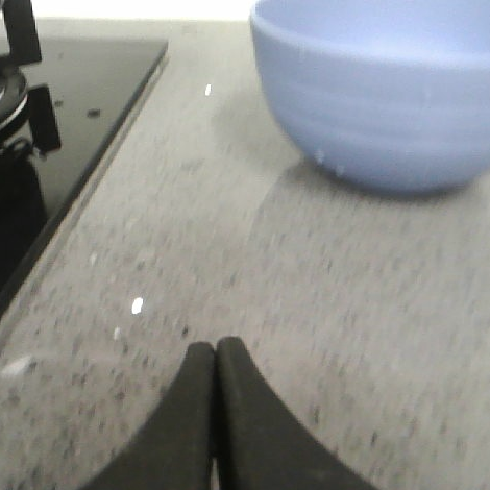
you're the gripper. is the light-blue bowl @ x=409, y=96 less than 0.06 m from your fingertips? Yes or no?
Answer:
no
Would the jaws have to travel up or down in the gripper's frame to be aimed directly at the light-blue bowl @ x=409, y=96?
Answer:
up
